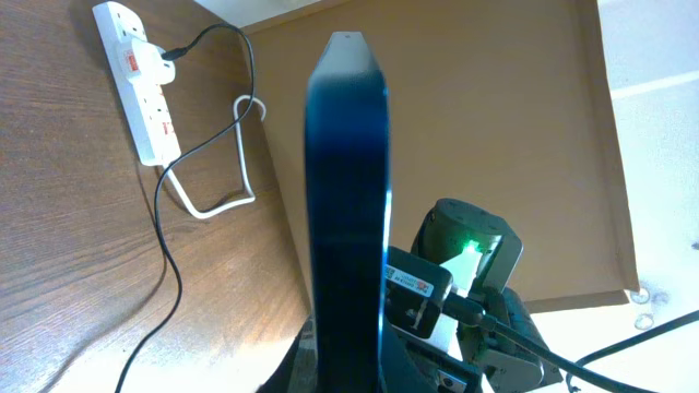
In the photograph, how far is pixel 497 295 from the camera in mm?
283

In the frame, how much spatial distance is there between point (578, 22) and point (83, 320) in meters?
0.981

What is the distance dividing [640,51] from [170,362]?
177.2 centimetres

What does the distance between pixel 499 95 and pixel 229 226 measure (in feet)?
2.110

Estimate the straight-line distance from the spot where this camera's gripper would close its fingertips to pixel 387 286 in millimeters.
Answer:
99

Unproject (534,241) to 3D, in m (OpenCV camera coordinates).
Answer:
(0.432, 0.105, 0.827)

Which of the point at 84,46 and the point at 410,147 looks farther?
the point at 410,147

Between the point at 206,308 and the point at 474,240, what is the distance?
43.6cm

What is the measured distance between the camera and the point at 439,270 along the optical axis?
0.190m

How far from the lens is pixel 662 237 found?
4.772ft

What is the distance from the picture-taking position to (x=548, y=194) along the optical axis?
0.806 m

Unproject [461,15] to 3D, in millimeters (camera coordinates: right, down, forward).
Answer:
(250, -409, 793)

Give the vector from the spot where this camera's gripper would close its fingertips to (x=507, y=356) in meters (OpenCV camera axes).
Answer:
(0.119, 0.086, 0.170)

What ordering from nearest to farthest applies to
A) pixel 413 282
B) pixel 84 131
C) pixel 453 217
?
pixel 413 282, pixel 453 217, pixel 84 131

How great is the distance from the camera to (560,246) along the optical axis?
0.816m

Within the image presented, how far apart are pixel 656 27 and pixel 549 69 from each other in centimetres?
95.7

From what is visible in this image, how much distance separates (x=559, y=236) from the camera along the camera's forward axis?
814 mm

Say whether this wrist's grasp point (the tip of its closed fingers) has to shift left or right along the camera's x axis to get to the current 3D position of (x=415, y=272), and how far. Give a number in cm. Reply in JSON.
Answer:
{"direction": "right", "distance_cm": 3.6}

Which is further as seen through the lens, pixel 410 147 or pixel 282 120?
pixel 282 120

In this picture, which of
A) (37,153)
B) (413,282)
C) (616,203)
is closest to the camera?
(413,282)

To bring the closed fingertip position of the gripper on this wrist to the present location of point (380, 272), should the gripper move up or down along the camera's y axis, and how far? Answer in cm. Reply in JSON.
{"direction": "up", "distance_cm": 2.2}

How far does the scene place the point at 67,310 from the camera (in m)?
0.330

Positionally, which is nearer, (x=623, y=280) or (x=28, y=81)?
(x=28, y=81)

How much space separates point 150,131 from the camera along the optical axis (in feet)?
1.503

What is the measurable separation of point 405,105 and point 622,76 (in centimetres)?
108.8

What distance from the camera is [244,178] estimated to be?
2.435ft

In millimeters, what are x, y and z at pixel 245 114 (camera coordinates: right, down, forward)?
(-232, -183, 781)
